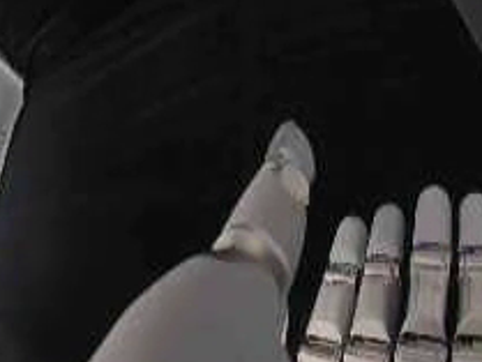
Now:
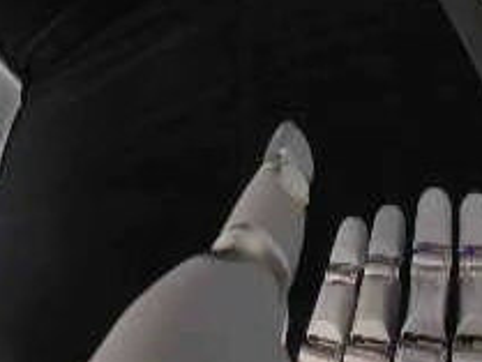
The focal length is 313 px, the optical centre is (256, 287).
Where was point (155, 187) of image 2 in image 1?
[160, 178]
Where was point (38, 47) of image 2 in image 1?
[38, 44]
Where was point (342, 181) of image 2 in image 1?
[346, 163]
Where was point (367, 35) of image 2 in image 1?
[368, 19]
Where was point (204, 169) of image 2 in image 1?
[208, 157]
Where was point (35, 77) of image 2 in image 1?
[37, 74]
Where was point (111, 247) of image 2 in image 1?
[118, 239]
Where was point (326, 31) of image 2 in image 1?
[326, 16]
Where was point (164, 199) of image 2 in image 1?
[170, 189]
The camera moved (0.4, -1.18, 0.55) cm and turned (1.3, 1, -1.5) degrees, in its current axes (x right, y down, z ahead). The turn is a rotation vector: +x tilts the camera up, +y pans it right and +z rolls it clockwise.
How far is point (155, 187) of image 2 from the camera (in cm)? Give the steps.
In image 1: (160, 178)
Lens distortion: too large to triangulate
Depth ≈ 85.1 cm
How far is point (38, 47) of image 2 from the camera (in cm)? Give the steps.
In image 1: (38, 44)
Lens distortion: too large to triangulate
Depth ≈ 128.1 cm
